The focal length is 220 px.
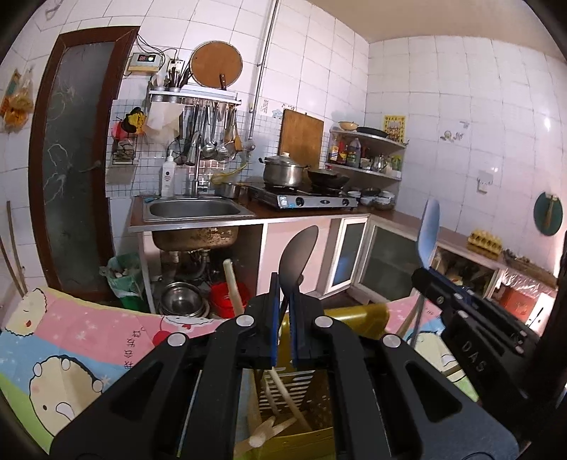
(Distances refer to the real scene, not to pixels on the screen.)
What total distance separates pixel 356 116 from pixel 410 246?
4.836 feet

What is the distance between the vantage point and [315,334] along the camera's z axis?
0.257 feet

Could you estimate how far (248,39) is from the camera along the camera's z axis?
114.5cm

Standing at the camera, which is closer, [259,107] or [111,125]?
[111,125]

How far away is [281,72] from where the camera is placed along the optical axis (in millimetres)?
1390

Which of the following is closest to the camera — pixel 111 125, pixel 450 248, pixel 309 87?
pixel 111 125

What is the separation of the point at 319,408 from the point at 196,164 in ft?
4.143

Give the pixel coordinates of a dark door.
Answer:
(71,159)

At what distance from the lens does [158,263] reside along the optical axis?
50.15 inches

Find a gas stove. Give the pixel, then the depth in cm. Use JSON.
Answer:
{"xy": [305, 200], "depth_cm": 123.1}

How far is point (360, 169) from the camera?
1791mm

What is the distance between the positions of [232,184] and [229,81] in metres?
0.713

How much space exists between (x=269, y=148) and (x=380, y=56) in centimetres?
182.0

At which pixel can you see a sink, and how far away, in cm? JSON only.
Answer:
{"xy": [195, 209], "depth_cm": 102.3}

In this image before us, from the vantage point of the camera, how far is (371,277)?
62.72 inches

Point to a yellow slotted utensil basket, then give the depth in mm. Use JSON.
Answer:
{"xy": [294, 393], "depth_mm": 178}

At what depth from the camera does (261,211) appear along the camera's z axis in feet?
3.718

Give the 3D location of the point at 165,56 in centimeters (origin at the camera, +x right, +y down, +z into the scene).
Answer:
(-71.5, -102.4, 87.9)

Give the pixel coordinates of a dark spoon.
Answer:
[296,255]

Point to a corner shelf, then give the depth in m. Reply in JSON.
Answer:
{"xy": [369, 152], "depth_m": 1.885}

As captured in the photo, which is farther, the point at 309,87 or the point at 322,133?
the point at 322,133

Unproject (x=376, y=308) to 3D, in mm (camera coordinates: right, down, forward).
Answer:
(84, 75, 175)

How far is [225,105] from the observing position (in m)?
1.229
